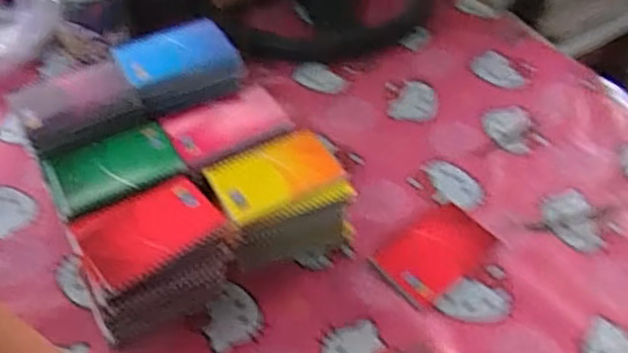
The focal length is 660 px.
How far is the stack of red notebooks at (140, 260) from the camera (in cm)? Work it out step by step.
Edge pixels: (87, 287), (230, 225)
Actual size ≈ 16.5 cm
Apparent size = √((230 − 87)² + (287 − 225)²) = 156 px
Distance from the camera = focal length × actual size ÷ apparent size = 660 × 16.5 ÷ 156 = 69.8 cm
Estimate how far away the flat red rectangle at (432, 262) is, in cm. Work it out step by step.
Edge pixels: (393, 285), (474, 220)
Actual size ≈ 11.7 cm
Apparent size = √((474 − 393)² + (285 − 220)²) = 104 px
Distance from the camera = focal length × actual size ÷ apparent size = 660 × 11.7 ÷ 104 = 74.2 cm
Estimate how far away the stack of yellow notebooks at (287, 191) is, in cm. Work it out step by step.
Edge pixels: (233, 237), (354, 190)
Actual size ≈ 14.6 cm
Apparent size = √((354 − 233)² + (237 − 190)²) = 130 px
Distance from the camera = focal length × actual size ÷ apparent size = 660 × 14.6 ÷ 130 = 74.1 cm
